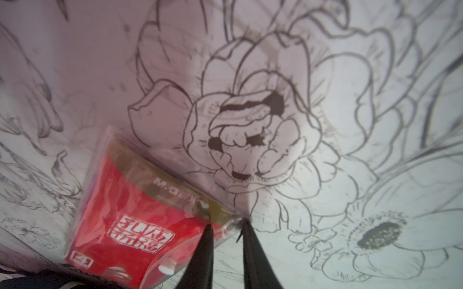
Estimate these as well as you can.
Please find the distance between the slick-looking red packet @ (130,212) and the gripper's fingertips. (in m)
Looks like 0.06 m.
